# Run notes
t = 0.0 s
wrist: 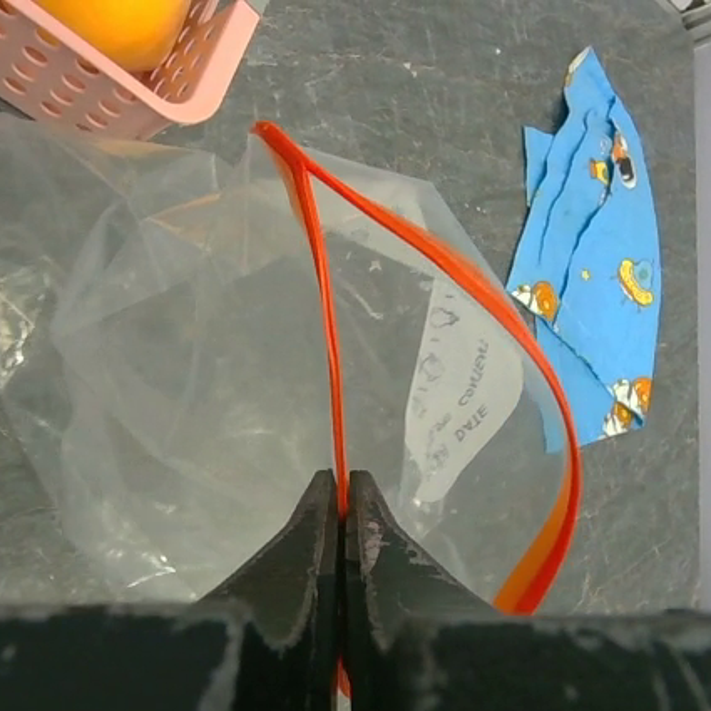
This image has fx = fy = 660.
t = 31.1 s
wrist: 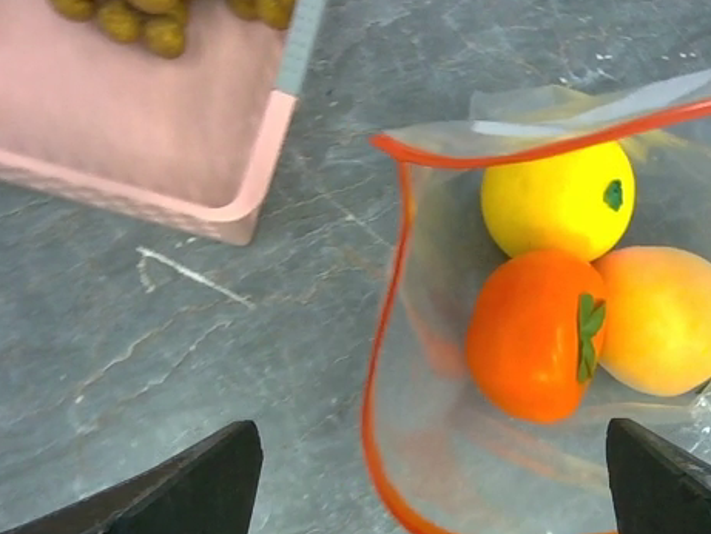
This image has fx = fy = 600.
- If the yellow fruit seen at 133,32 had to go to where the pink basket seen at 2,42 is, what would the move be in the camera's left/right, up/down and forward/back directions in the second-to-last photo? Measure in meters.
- 0.041 metres left, then 0.014 metres down, then 0.018 metres back
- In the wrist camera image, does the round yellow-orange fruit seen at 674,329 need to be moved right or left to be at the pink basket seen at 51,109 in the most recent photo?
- left
